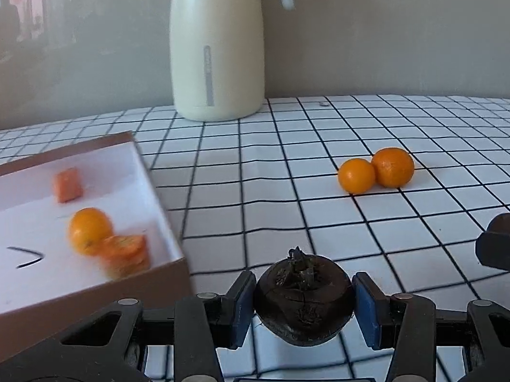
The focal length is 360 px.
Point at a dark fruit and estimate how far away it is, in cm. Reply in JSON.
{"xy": [304, 297], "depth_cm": 12.5}
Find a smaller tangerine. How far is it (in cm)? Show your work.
Location: (357, 173)
Opposite edges: (337, 176), (375, 176)
Apparent size = 375 - 337 = 38 px
True size ≈ 3.3 cm
Depth = focal length × true size / apparent size = 360 × 3.3 / 38 = 31.3 cm
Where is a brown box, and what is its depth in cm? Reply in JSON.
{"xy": [5, 281], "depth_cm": 18.8}
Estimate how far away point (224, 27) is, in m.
0.41
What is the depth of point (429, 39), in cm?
57.9
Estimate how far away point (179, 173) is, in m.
0.34
